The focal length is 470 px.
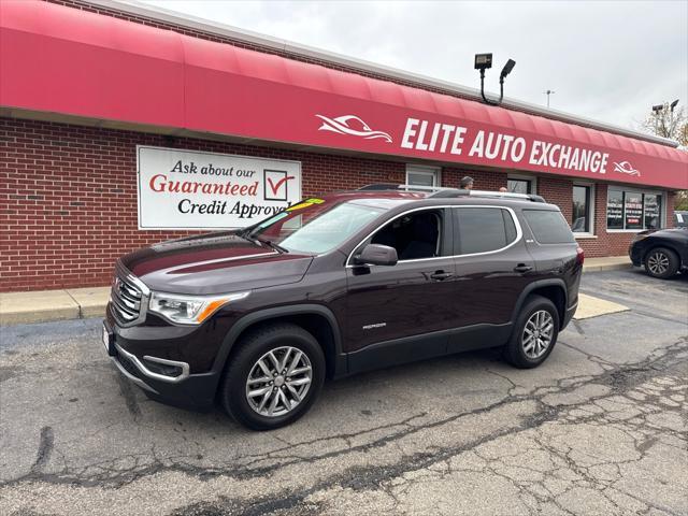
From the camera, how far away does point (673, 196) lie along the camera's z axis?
707 inches

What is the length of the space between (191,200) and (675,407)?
7.04 m

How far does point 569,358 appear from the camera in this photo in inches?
216

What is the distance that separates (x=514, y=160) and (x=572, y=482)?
387 inches

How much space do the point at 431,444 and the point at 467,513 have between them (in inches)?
29.2

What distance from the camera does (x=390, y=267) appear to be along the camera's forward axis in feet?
12.5

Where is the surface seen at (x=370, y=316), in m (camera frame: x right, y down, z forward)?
(0.20, 0.45, 3.68)

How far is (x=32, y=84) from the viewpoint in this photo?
5797 mm

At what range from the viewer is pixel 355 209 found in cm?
421

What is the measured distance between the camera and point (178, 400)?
308cm

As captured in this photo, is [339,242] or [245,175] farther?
[245,175]

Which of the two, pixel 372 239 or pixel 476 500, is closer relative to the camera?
pixel 476 500

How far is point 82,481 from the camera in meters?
2.71

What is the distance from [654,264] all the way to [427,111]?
7396mm

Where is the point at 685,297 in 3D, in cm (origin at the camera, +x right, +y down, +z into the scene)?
(711, 82, 988)

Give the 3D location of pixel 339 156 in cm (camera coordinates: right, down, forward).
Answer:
(-10, -205, 957)

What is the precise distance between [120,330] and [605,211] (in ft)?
52.5

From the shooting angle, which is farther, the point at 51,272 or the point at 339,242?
the point at 51,272

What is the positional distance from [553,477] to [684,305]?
7961 mm

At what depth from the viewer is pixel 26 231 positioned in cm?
678

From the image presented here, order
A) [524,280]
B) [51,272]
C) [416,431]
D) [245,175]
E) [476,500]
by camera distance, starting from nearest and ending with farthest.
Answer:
[476,500]
[416,431]
[524,280]
[51,272]
[245,175]

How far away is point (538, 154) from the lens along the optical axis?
39.7 feet

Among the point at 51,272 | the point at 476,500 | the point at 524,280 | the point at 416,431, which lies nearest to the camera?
the point at 476,500
